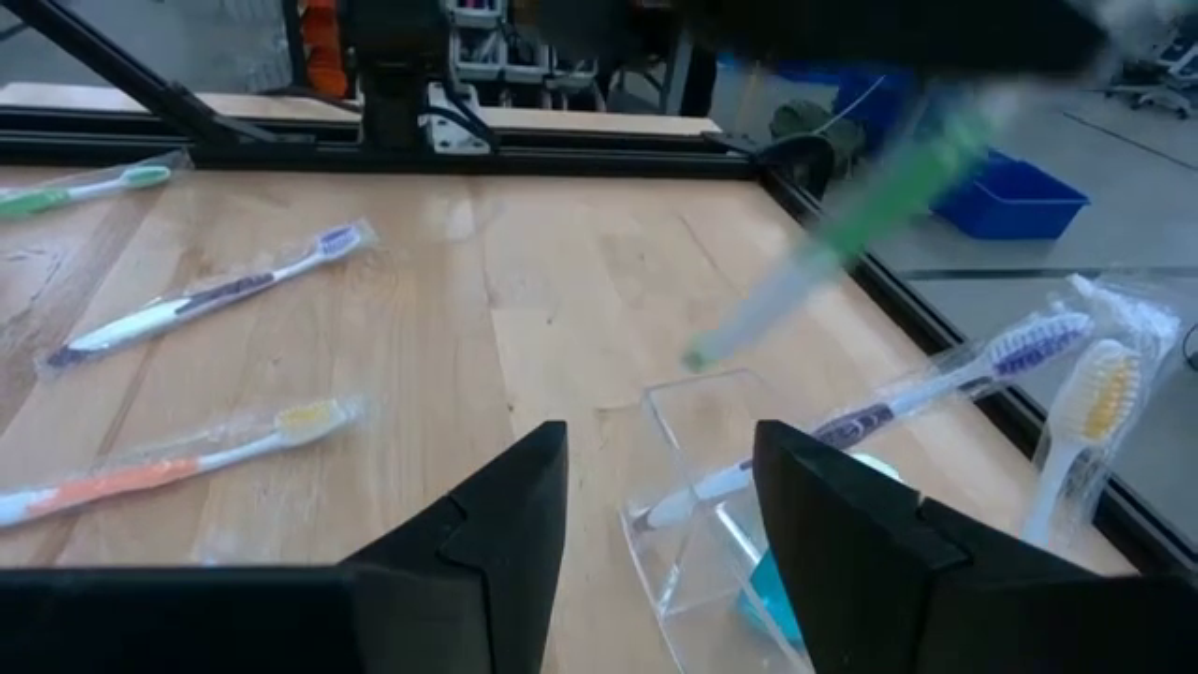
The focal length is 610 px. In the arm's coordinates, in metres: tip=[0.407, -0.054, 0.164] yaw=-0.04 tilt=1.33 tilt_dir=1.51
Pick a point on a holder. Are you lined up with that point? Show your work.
Holder: at (721, 487)
Going straight down, the gripper lands: below the image
Error right in the image ≈ 0.050 m
Error up in the image ≈ 0.090 m
Image right, in the arm's axes = (cos(yaw), sin(yaw)) = (cos(-0.04), sin(-0.04)) = (0.999, -0.040)
Image up, in the arm's axes = (-sin(yaw), cos(yaw)) = (0.040, 0.999)
Move = error right × image right + error up × image up = 0.050 × (0.999, -0.040) + 0.090 × (0.040, 0.999) = (0.054, 0.088) m
Goal = tip + move = (0.407, -0.054) + (0.054, 0.088) = (0.461, 0.034) m
Distance to move = √(0.054² + 0.088²) = 0.103 m
Lined up (within 0.02 m)? 0.103 ≥ 0.02, so no
